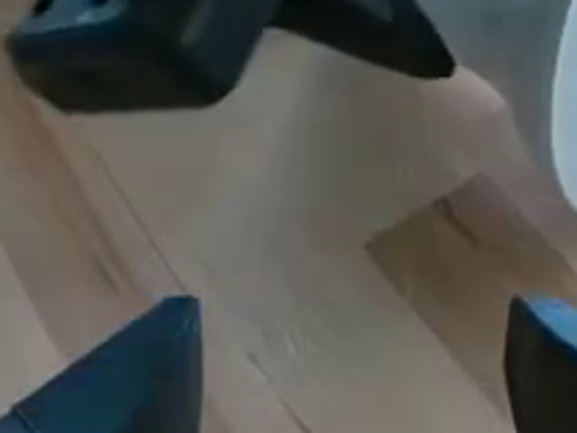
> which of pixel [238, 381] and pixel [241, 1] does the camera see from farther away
pixel [238, 381]
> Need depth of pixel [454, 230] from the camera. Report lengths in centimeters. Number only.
25.3
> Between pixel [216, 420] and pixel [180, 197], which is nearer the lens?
pixel [216, 420]
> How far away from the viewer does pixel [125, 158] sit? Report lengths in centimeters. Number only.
27.7
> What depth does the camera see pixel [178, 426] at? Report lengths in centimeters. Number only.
8.8
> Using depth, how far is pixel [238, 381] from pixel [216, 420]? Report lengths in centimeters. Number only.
1.2
